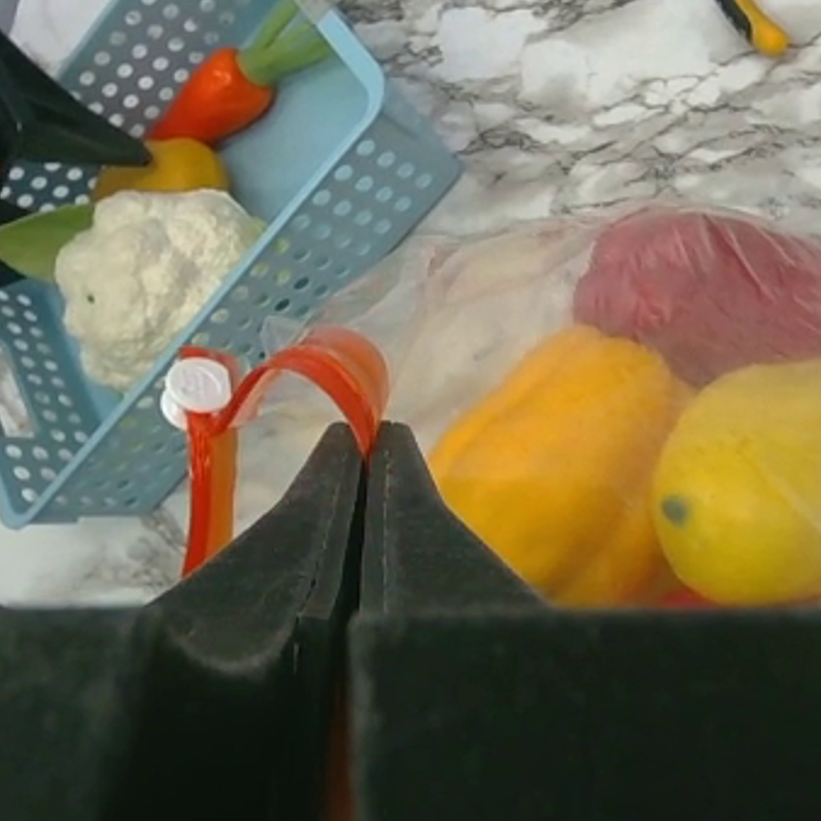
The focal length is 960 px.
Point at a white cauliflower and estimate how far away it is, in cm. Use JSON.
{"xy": [139, 273], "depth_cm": 47.1}
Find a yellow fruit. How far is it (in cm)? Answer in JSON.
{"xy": [807, 472], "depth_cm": 22.9}
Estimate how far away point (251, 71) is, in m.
0.524
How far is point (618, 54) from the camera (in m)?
0.434
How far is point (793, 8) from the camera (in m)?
0.391
